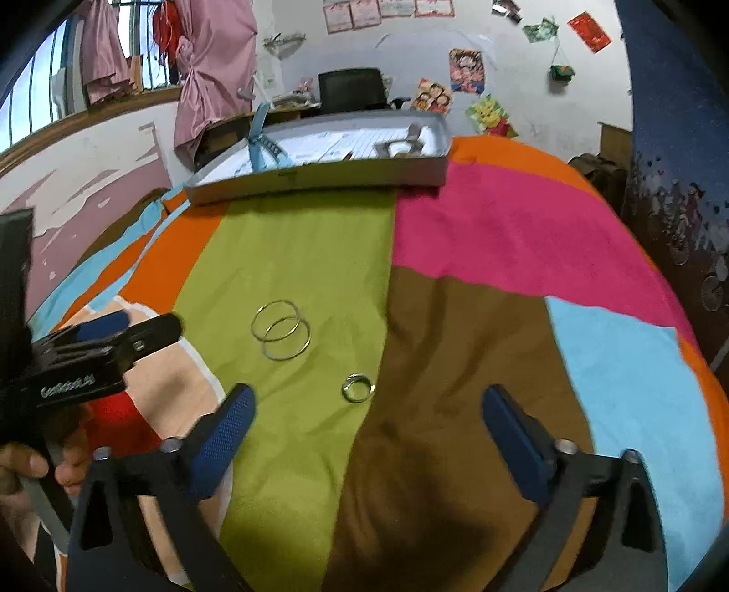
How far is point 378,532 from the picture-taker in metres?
0.106

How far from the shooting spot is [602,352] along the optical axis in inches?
6.24

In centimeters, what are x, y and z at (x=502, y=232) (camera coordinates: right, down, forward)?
(13.1, -7.2, 24.1)

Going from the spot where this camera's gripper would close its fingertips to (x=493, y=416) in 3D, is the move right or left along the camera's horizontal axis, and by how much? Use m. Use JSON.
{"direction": "right", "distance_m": 0.046}

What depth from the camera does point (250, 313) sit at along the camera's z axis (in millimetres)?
239

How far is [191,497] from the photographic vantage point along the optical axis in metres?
0.052

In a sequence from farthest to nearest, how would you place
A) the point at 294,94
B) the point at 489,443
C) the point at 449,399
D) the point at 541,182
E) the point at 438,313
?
1. the point at 294,94
2. the point at 541,182
3. the point at 438,313
4. the point at 449,399
5. the point at 489,443

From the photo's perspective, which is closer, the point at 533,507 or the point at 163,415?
the point at 533,507

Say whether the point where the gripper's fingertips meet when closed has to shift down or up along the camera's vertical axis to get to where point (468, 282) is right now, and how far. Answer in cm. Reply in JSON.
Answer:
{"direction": "up", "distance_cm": 5.7}

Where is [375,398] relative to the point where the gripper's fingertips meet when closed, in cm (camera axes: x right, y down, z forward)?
(0.4, 2.4, 5.0)

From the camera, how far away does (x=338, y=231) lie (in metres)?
0.265

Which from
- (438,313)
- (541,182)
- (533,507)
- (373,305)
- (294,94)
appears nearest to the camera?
(533,507)

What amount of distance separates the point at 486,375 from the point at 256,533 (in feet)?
0.549

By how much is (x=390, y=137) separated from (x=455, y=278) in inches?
10.39

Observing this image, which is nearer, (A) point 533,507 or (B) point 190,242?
(A) point 533,507

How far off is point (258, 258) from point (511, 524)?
0.296 metres

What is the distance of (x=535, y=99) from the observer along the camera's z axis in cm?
133.4

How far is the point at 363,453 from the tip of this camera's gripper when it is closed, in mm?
52

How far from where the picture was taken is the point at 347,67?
1.486m

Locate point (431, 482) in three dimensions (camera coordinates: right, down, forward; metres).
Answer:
(0.034, 0.091, 0.123)

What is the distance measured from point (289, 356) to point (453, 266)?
6.10 inches

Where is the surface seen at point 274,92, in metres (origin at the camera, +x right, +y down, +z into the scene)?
(-0.691, -1.592, 1.540)

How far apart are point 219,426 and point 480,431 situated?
132 mm

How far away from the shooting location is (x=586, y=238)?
0.737 ft

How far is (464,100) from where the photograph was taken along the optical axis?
151.1 centimetres

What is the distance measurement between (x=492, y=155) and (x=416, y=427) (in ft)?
1.125

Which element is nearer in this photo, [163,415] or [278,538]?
[278,538]
